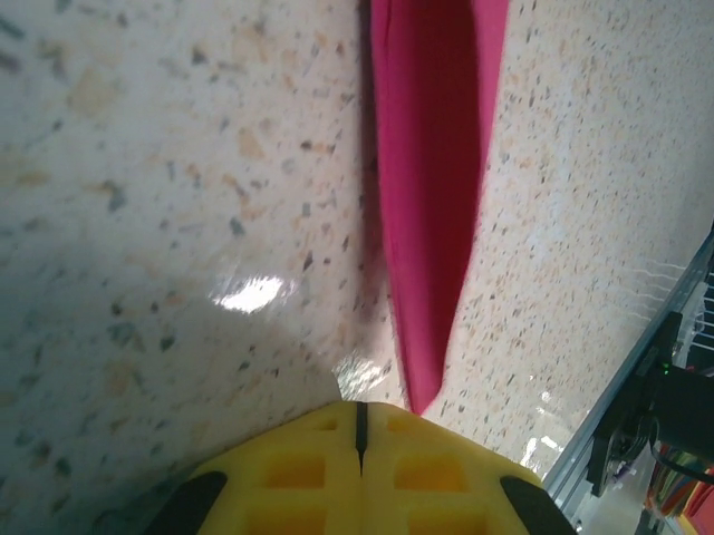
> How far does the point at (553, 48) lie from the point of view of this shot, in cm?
12.0 cm from the camera.
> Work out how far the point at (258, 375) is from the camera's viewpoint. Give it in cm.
It's 7.4 cm away.
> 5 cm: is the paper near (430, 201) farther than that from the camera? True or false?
true
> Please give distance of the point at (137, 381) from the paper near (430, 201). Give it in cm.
Roughly 5.9 cm in a straight line.
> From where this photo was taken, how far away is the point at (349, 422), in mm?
Roughly 79 mm from the viewpoint.
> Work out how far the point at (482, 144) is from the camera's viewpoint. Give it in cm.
Around 8.7 cm.
